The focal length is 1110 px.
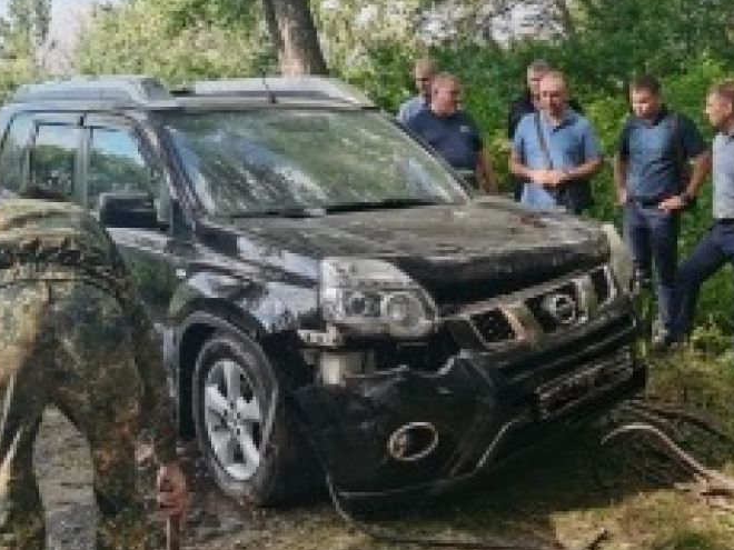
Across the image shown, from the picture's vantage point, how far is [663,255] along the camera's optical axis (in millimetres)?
7265

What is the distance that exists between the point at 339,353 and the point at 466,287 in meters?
0.56

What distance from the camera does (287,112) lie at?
584 cm

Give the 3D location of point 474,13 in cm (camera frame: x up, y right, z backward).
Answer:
(475, 195, -2026)

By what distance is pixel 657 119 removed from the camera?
7.32 m

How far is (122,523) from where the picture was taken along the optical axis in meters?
3.73

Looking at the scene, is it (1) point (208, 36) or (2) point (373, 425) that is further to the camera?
(1) point (208, 36)

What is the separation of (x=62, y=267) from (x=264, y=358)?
1.14 m

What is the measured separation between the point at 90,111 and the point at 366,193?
1.54 metres

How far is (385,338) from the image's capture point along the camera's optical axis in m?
4.27

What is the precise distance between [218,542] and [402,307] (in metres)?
1.23

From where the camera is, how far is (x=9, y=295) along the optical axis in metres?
3.52

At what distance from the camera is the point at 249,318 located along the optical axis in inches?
181

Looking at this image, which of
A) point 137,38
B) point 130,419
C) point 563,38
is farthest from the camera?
point 137,38

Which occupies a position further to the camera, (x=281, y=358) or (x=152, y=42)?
(x=152, y=42)

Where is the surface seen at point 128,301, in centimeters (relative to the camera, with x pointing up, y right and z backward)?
(-9, -79, -374)

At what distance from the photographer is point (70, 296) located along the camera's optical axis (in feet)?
11.7

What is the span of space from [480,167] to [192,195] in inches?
130

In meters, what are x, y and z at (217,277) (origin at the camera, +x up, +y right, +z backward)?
(-0.01, -0.64, -4.79)

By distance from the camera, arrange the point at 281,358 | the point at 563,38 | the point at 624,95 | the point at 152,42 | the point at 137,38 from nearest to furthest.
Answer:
the point at 281,358 < the point at 624,95 < the point at 563,38 < the point at 152,42 < the point at 137,38

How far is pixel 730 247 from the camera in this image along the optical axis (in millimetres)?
6739

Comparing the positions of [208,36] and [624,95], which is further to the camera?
[208,36]

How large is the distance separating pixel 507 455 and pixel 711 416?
1793 millimetres
